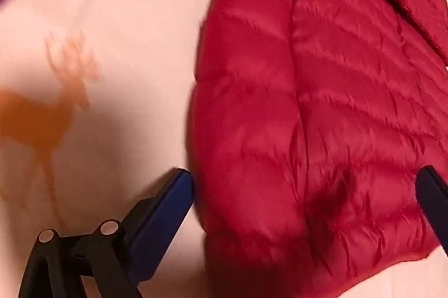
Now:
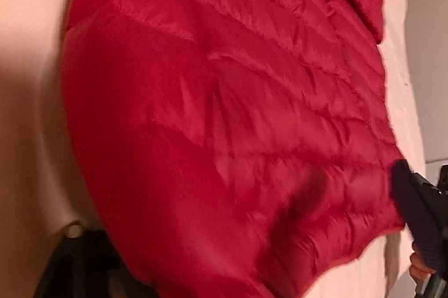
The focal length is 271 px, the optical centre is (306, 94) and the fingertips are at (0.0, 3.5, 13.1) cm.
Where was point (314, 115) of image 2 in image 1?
[394, 132]
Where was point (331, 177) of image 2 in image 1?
[405, 182]
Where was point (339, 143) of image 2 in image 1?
[416, 154]
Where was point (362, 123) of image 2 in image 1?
[434, 140]
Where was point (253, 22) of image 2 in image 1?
[345, 61]
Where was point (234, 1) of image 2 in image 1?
[327, 46]
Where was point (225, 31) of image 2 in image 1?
[320, 73]
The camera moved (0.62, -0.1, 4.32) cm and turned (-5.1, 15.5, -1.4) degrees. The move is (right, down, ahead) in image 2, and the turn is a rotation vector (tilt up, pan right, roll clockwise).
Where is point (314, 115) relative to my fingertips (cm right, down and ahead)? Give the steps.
Match in image 1: (394, 132)
Lens distortion: small
Corrected for the turn = (394, 132) rotated by (5.1, -15.5, 1.4) degrees = (317, 107)
Parallax in y = 107 - 115 = -8 px, too small to triangulate
Depth: about 14.9 cm
Right of the camera = (x - centre x) * depth / focal length = (314 - 306) * 14.9 / 271 = 0.4 cm
Down from the camera = (y - centre y) * depth / focal length = (115 - 94) * 14.9 / 271 = 1.2 cm
From the fingertips = (right, down, depth) - fingertips = (0.4, 1.2, 14.9) - (0.0, 3.5, 13.1) = (0.4, -2.3, 1.8) cm
Would the fingertips close on that exact spot? no
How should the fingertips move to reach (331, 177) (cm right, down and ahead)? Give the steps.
Match in image 1: (405, 182)
Lens distortion: too large to triangulate
Depth: about 14.8 cm
Right of the camera: about 1.4 cm
Down from the camera: about 4.7 cm
From the fingertips = (right, down, depth) - fingertips = (1.4, 4.7, 14.8) - (0.0, 3.5, 13.1) = (1.4, 1.2, 1.7) cm
Would the fingertips close on that exact spot? maybe
